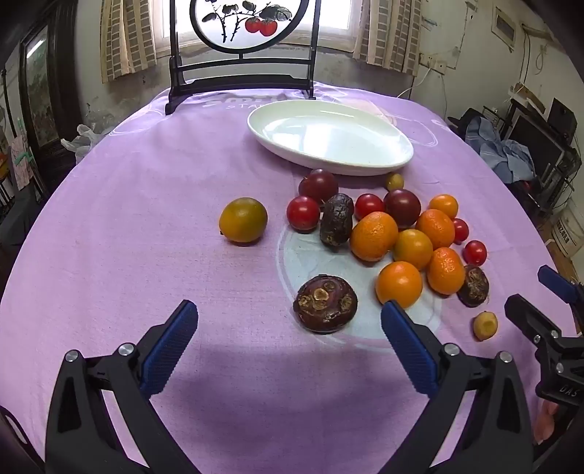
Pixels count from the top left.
Input: please estimate depth for the empty white oval plate
Answer in cm. Roughly is fine. Just the number.
Output: 33
Input: What depth does the camera see the lone greenish orange at, in cm? Roughly is fine. Just the number.
Output: 17
Input: How far from the lone greenish orange near [243, 219] is the empty white oval plate near [330, 136], in cm? Roughly is fine. Just the number.
Output: 24
Input: What does the lone greenish orange measure across, in cm? Roughly is fine. Just the number.
Output: 4
